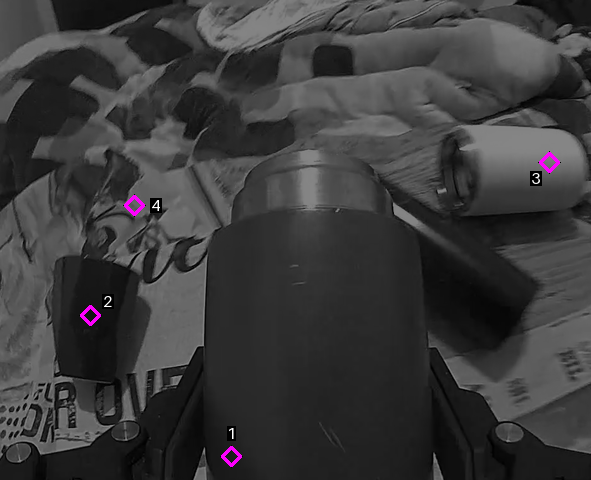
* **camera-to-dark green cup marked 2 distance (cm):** 24.8
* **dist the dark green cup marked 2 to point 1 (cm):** 21.8
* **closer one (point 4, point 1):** point 1
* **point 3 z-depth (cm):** 28.9
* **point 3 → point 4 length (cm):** 46.1
